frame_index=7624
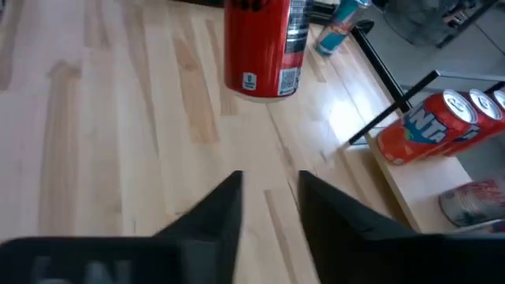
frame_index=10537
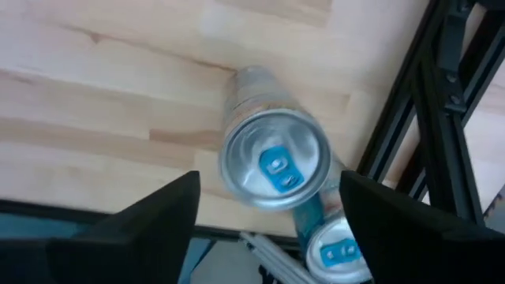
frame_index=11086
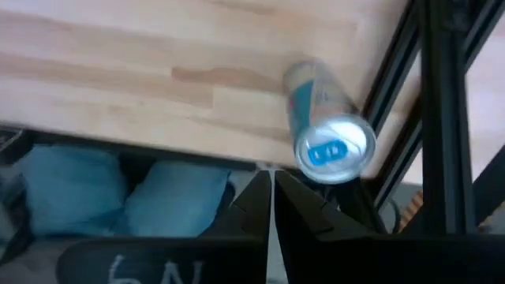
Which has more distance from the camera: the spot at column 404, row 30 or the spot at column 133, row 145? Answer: The spot at column 133, row 145
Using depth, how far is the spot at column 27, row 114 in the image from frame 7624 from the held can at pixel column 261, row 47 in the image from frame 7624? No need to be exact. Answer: 300 millimeters
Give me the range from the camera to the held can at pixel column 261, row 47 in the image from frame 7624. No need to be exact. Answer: 181 millimeters
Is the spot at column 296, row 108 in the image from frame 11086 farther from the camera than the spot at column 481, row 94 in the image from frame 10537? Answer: Nope
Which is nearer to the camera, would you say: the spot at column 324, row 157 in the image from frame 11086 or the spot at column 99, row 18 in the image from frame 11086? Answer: The spot at column 324, row 157 in the image from frame 11086
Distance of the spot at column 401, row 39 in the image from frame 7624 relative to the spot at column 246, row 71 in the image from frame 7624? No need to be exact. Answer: 3379 millimeters
